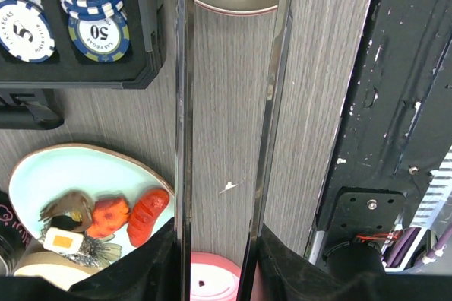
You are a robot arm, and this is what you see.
### How far from the tips of my gripper is the pink lid? Answer in centimetres. Tell me briefly.
Around 31.2 cm, I'd say.

